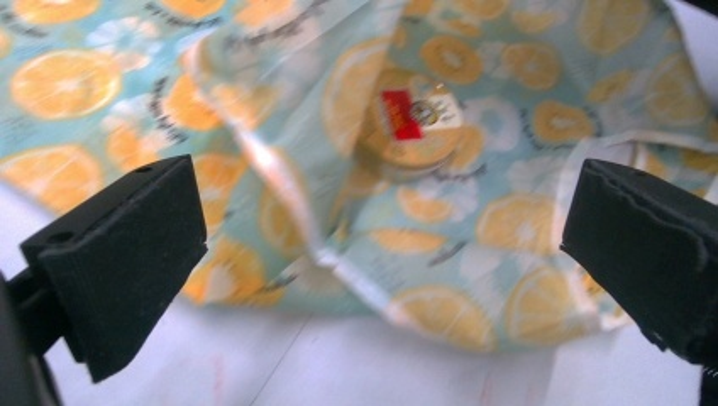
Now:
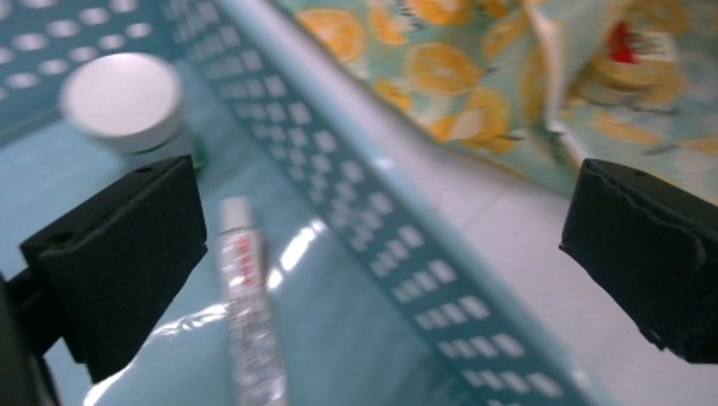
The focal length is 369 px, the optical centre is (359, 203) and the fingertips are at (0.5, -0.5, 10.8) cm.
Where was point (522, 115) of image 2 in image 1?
[283, 254]
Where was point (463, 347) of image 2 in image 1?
out of view
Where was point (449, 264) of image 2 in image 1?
out of view
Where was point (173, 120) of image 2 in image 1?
out of view
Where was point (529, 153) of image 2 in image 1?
[307, 291]
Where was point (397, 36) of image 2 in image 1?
[152, 156]
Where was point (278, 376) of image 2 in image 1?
out of view
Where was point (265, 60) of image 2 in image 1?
out of view
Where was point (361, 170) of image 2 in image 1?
out of view
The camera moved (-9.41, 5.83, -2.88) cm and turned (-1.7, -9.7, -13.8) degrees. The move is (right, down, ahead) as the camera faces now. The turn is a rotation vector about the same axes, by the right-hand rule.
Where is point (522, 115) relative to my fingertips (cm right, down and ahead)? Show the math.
Same point in image 1: (283, 254)
Lens distortion: small
Corrected for the turn = (283, 254) rotated by (1.7, 9.7, 13.8) degrees = (338, 230)
Disparity in x = 338 - 522 = -184 px
Pixels from centre = 338 - 359 = -21 px
Depth = (focal length * move right - pixels from centre * move ahead) / disparity = (369 * (-9.41) - (-21) * (-2.88)) / (-184) = (-3472.29 - 60.48) / (-184) = -3532.77 / (-184) = 19.2 cm
Right of the camera = (x - centre x) * depth / focal length = (522 - 359) * 19.2 / 369 = 8.5 cm
Down from the camera = (y - centre y) * depth / focal length = (115 - 203) * 19.2 / 369 = -4.6 cm
Offset = (right, down, depth) - fingertips = (8.5, -4.6, 19.2) - (0.5, -0.5, 10.8) = (8.0, -4.1, 8.4) cm
Would the fingertips close on that exact spot? no
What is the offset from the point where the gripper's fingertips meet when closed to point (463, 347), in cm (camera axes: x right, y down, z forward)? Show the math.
Same point in image 1: out of view, so can't triangulate
Estimated depth ~ 13.9 cm
Right of the camera = (x - centre x) * depth / focal length = (463 - 359) * 13.9 / 369 = 3.9 cm
Down from the camera = (y - centre y) * depth / focal length = (347 - 203) * 13.9 / 369 = 5.4 cm
Offset = (right, down, depth) - fingertips = (3.9, 5.4, 13.9) - (0.5, -0.5, 10.8) = (3.4, 5.9, 3.1) cm
Would the fingertips close on that exact spot? no
